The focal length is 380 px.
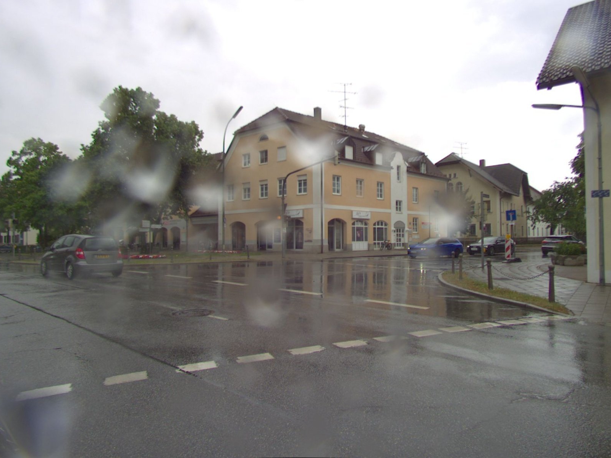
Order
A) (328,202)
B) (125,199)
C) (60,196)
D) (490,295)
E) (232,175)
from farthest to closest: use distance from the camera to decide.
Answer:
(60,196) > (232,175) > (328,202) > (125,199) > (490,295)

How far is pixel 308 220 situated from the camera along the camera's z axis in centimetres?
3202

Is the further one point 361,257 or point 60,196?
point 60,196

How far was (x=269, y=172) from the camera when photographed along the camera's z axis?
114 ft

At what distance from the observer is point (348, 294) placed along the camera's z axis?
3356 centimetres

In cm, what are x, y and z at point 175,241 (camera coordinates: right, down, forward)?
(-1622, 155, 4764)

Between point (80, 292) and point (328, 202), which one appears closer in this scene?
point (80, 292)

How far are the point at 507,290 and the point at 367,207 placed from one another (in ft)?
84.2

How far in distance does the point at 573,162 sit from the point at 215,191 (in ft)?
115

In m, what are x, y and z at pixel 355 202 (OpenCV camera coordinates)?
(4.53, -2.32, 34.47)

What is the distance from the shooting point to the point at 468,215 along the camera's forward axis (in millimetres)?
44708

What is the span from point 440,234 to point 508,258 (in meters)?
22.9

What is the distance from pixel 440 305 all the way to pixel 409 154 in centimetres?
1742

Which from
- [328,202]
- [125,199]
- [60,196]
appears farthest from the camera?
[60,196]

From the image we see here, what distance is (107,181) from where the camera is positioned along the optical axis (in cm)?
2739

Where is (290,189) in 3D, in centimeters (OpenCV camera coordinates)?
(-135, -341, 3332)

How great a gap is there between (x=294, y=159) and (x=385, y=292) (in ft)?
49.7

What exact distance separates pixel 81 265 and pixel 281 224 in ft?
72.4

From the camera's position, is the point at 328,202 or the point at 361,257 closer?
the point at 361,257

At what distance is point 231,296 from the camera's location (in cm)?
3746

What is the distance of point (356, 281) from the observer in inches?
1364

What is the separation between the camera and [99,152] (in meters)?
30.3

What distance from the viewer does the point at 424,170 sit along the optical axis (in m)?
42.6
